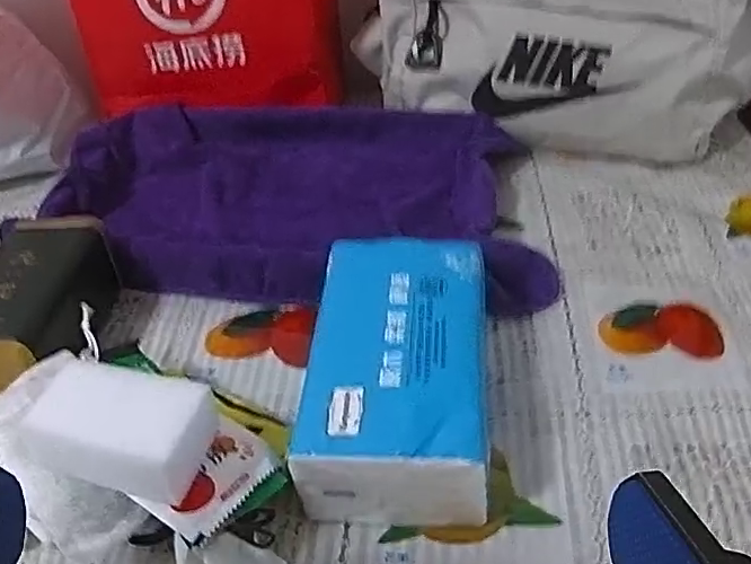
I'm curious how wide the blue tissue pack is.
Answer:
8.7 centimetres
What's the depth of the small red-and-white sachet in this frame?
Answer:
29.9 centimetres
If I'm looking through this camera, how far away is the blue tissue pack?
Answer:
31.9 centimetres
